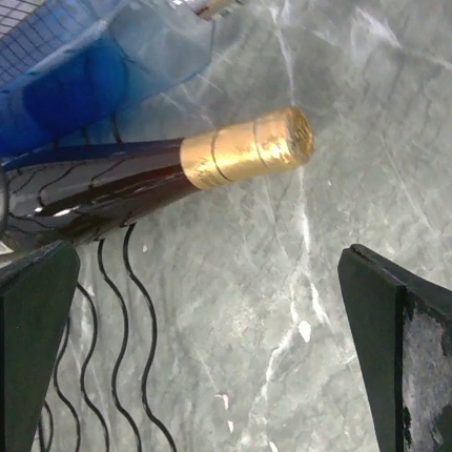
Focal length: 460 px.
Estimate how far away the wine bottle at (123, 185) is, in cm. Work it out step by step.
Physical span ≈ 4.6 cm
Endpoints: (116, 144), (130, 222)
Span in pixels = sqrt((130 - 116)^2 + (222 - 144)^2) = 79 px
Distance from the camera = focal length * physical span / span in pixels = 460 * 4.6 / 79 = 26.8 cm
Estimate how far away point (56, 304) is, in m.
0.131
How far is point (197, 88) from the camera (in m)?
0.296
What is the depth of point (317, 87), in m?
0.242
